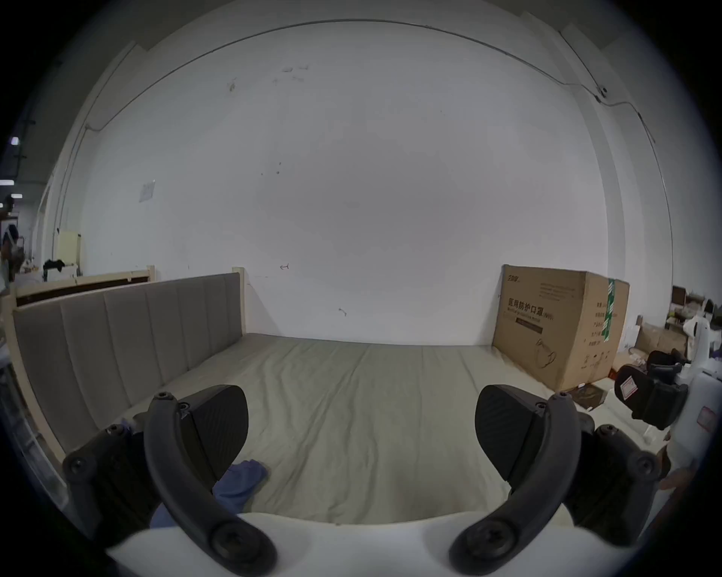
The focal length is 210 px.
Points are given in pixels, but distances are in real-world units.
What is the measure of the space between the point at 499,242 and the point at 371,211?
30.20 inches

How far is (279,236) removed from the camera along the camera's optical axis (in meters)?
1.080

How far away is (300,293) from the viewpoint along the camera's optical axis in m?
1.117

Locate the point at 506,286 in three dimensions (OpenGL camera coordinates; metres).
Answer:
(0.841, 0.021, -1.056)

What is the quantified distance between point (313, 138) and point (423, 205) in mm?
737

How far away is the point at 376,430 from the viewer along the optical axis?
1.575ft

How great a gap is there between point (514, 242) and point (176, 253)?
7.164 ft

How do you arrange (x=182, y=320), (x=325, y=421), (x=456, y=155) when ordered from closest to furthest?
(x=325, y=421)
(x=182, y=320)
(x=456, y=155)

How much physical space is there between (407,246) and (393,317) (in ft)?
1.253

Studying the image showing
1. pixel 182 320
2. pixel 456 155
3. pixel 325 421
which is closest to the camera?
pixel 325 421

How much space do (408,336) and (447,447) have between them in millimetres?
744

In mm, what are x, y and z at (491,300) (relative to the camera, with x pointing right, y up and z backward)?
(762, -65, -1109)

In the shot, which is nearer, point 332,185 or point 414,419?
point 414,419

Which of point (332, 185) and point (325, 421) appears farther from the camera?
point (332, 185)

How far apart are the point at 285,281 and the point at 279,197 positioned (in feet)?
1.542

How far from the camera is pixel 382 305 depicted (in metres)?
1.119

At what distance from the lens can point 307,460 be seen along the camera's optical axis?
360 millimetres

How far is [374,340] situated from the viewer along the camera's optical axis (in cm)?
114.1

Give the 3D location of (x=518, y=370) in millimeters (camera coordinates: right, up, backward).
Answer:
(734, -379, -780)

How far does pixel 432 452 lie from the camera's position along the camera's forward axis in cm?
39.6

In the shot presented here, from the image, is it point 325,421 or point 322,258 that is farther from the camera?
point 322,258

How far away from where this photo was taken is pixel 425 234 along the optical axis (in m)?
1.070

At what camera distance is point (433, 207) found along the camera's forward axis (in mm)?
1051
